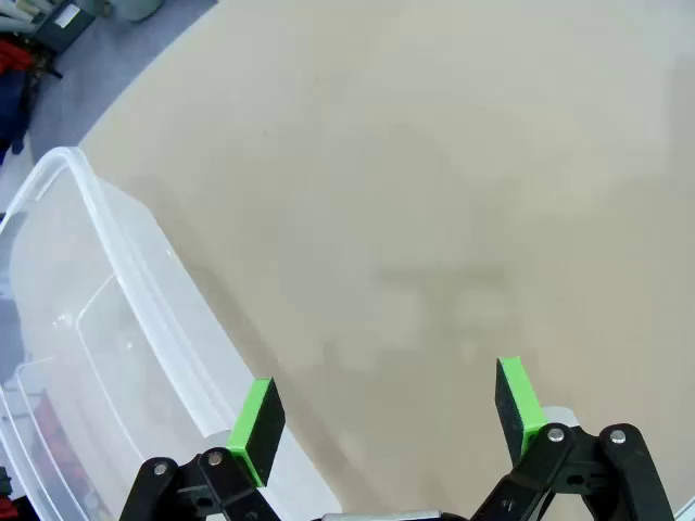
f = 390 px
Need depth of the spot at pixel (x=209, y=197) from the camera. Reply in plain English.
Around 0.282 meters.
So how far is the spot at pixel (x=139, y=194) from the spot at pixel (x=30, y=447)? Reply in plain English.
Best guess: 0.283 meters.
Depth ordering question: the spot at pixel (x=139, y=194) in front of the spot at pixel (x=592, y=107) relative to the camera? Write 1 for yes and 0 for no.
0
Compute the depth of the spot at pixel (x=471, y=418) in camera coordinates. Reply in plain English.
Looks like 0.223 meters.
